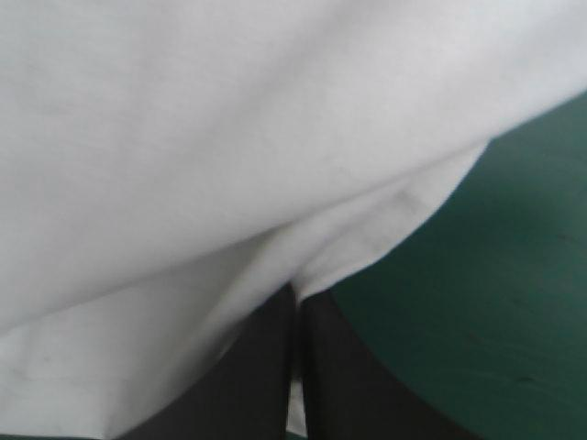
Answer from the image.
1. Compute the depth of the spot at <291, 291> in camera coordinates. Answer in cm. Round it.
11 cm
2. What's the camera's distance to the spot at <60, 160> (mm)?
105 mm
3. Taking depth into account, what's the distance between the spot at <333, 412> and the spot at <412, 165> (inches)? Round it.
2 in
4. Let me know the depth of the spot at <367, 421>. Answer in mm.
63 mm
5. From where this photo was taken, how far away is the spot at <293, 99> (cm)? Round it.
9 cm
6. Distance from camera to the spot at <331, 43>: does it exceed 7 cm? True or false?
True
